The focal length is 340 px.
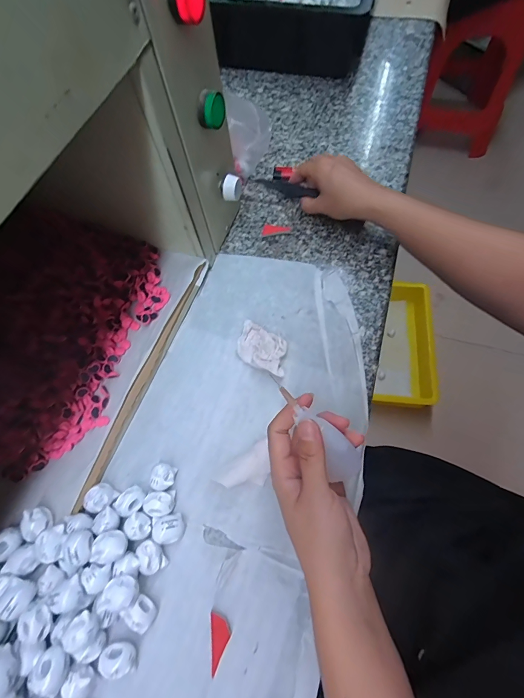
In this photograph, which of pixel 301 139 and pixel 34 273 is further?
pixel 301 139

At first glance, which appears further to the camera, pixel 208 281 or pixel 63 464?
pixel 208 281

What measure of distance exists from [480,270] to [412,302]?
803mm

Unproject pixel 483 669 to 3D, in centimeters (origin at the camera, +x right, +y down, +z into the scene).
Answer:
(12.8, 18.6, 19.5)

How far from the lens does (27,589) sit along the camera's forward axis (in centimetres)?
25.6

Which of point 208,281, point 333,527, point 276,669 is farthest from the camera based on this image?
point 208,281

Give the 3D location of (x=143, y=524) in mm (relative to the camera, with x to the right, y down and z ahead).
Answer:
(-99, 147, 281)

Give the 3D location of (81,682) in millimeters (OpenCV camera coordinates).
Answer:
(-129, 239, 241)

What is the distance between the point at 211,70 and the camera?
288 millimetres

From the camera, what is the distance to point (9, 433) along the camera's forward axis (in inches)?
12.23

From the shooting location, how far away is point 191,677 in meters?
0.251

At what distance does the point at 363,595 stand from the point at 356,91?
2.250 feet

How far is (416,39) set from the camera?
626 millimetres

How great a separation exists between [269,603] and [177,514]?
103 mm

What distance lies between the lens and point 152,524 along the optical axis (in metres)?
0.287

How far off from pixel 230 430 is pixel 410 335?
0.959 m

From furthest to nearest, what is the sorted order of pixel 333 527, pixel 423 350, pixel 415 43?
pixel 423 350 > pixel 415 43 > pixel 333 527

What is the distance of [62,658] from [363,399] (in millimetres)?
311

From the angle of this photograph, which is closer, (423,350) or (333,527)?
(333,527)

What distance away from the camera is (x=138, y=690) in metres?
0.254

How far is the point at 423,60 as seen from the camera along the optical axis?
1.960 feet

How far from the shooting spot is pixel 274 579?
0.903 ft

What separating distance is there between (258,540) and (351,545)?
3.80 inches
